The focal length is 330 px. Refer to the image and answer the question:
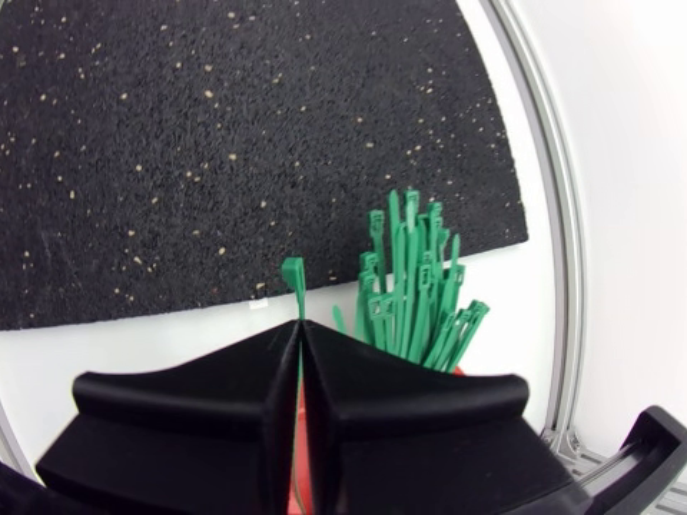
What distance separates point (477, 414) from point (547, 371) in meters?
0.49

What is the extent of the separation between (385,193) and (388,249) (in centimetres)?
4.8

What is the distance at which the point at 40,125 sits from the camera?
162 millimetres

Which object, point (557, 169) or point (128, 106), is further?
point (557, 169)

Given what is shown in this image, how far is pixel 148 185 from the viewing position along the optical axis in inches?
8.00

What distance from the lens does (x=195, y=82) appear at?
214 mm

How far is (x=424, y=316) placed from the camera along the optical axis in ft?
0.63

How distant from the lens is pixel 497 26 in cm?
36.5

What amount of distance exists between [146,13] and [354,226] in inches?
10.91

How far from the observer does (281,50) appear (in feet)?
0.79

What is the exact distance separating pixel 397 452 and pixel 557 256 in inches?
18.29

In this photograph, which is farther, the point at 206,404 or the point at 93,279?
the point at 93,279

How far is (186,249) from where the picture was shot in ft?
0.71

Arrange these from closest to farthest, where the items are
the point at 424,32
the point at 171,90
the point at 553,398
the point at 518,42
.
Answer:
the point at 171,90, the point at 424,32, the point at 518,42, the point at 553,398

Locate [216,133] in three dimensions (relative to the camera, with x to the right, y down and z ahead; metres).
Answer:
(-0.095, -0.095, 0.222)

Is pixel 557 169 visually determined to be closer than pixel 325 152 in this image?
No

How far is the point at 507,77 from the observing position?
36.9cm

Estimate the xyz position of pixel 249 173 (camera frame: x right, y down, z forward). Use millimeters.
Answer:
(-70, -63, 232)

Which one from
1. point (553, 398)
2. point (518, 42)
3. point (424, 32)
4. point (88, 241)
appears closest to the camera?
point (88, 241)

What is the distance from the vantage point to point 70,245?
180 mm

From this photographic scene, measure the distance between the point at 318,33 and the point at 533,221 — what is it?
0.34m

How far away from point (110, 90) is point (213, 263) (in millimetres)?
171

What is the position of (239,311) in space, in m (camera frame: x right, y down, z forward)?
(-0.079, 0.042, 0.240)
